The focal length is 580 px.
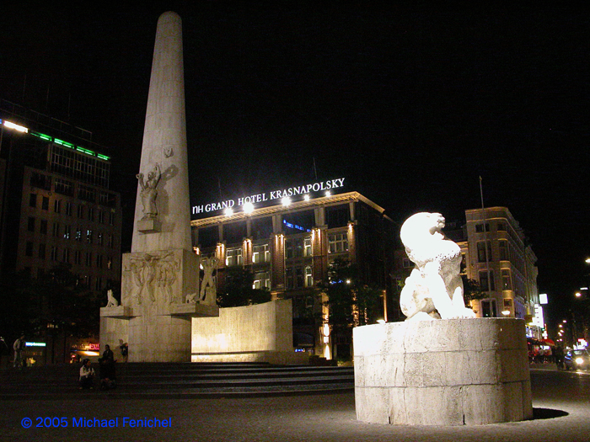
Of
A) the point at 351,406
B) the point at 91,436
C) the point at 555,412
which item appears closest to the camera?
the point at 91,436

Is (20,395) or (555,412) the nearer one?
(555,412)

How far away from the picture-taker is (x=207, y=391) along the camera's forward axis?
16703 millimetres

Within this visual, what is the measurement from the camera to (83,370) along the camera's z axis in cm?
1809

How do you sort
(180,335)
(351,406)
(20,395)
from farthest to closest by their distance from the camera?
1. (180,335)
2. (20,395)
3. (351,406)

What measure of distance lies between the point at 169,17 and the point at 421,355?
24043 mm

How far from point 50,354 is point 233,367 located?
47.9 m

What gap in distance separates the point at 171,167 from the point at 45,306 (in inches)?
1504

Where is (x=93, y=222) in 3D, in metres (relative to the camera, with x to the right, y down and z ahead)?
(-26.70, 0.22, 76.38)

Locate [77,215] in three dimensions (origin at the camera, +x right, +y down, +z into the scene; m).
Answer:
(-28.01, -0.65, 74.25)

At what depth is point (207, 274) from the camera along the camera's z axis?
2558 centimetres

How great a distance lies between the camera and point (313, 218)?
75562 millimetres

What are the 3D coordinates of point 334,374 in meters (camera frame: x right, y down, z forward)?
(1.43, 5.61, 21.12)

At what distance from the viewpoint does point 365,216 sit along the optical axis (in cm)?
7556

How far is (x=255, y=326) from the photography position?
1079 inches

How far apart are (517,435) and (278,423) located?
399 cm

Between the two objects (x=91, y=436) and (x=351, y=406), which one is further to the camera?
(x=351, y=406)

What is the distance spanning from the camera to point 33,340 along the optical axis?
59688 mm

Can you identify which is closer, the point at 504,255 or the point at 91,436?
the point at 91,436

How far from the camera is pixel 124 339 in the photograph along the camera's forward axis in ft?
83.3

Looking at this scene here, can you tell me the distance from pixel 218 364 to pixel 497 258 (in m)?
62.4

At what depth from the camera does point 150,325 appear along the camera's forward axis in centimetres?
2481

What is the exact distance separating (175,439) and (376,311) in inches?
2100
